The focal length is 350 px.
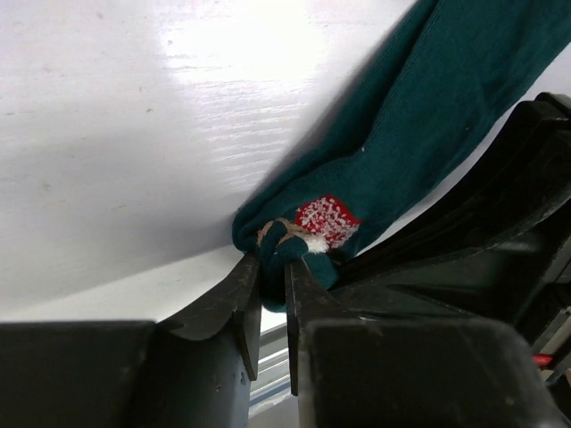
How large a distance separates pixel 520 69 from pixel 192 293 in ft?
0.571

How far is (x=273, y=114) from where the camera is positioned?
119 mm

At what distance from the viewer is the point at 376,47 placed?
12.2 cm

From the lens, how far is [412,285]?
0.157m

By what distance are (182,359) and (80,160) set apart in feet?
0.262

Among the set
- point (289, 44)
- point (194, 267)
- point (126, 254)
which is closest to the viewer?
point (289, 44)

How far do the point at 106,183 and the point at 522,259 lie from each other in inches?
6.10

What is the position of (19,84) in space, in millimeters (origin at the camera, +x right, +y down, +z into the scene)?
(-63, -31, 81)

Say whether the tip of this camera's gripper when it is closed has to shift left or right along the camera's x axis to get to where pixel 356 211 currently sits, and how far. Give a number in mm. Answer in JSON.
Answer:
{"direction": "right", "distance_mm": 36}

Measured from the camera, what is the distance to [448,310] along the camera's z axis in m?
0.160

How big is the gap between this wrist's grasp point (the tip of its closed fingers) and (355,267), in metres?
0.043

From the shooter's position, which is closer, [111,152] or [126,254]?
[111,152]

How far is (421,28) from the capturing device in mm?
122

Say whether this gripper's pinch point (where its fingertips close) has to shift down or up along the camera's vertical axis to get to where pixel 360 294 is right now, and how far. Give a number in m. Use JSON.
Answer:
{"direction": "down", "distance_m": 0.019}

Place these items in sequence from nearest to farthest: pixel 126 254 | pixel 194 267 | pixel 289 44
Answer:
pixel 289 44 < pixel 126 254 < pixel 194 267

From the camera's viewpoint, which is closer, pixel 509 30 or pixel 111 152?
pixel 111 152

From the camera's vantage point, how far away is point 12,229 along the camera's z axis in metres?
0.101

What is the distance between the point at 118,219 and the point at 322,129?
3.15 inches

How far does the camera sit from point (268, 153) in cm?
12.8

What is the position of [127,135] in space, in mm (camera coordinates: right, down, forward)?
(-46, -24, 100)

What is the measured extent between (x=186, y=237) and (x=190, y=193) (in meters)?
0.021

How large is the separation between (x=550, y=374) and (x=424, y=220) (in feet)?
0.259

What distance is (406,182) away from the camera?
0.160m

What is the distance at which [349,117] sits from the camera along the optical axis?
13.0 cm

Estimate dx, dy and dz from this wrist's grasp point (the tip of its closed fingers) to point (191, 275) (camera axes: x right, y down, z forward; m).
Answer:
(-0.036, 0.008, 0.001)

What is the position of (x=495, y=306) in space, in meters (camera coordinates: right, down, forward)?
(0.090, 0.038, 0.151)
